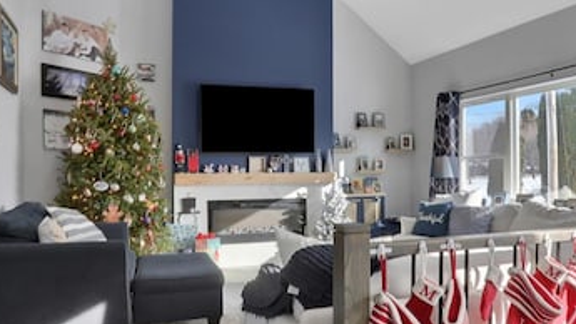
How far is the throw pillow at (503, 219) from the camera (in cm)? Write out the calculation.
Endpoints: (490, 231), (521, 204)
Actual size: about 38.9 cm
Apparent size = sqrt((521 - 490)^2 + (231 - 204)^2) = 41 px
Focal length: about 500 px
Distance = focal length * actual size / apparent size = 500 * 38.9 / 41 = 474.4 cm
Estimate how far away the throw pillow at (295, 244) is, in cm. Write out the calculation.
Endpoints: (275, 243), (322, 243)
Actual size: about 23.2 cm
Apparent size = 322 - 275 = 47 px
Distance = focal length * actual size / apparent size = 500 * 23.2 / 47 = 246.8 cm
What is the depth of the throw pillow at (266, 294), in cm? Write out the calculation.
Endpoints: (266, 264), (266, 319)
Actual size: about 22.7 cm
Apparent size = 319 - 264 = 55 px
Distance = focal length * actual size / apparent size = 500 * 22.7 / 55 = 206.4 cm
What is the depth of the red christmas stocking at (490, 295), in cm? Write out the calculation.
Endpoints: (495, 268), (485, 321)
Actual size: about 19.1 cm
Apparent size = sqrt((495 - 485)^2 + (321 - 268)^2) = 54 px
Distance = focal length * actual size / apparent size = 500 * 19.1 / 54 = 176.9 cm
